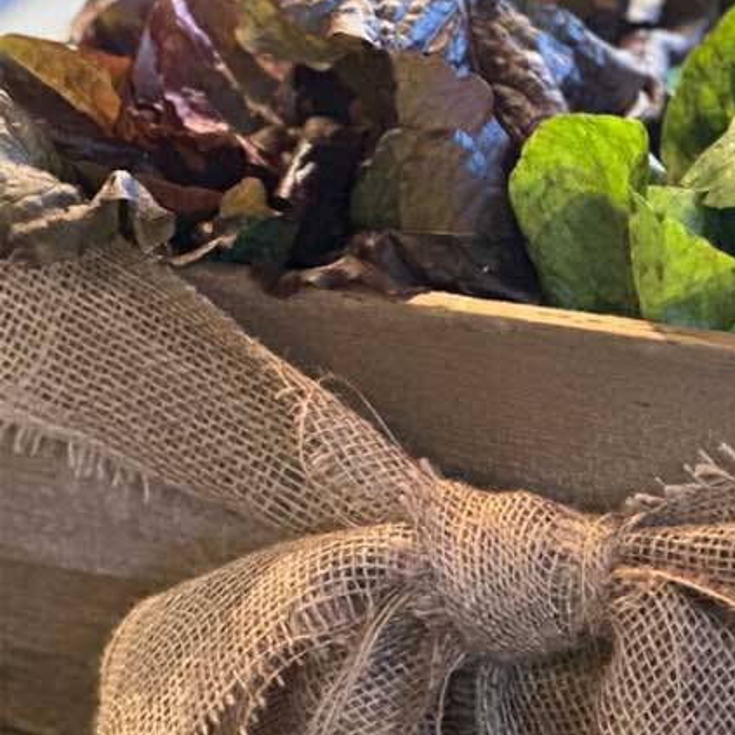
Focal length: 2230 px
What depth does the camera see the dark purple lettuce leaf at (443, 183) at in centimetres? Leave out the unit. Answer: 70.6
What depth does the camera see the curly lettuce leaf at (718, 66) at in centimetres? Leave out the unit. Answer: 75.6
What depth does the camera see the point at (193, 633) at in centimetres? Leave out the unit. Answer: 70.5
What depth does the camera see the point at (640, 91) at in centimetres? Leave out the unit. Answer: 79.7
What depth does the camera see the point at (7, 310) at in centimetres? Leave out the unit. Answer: 70.5
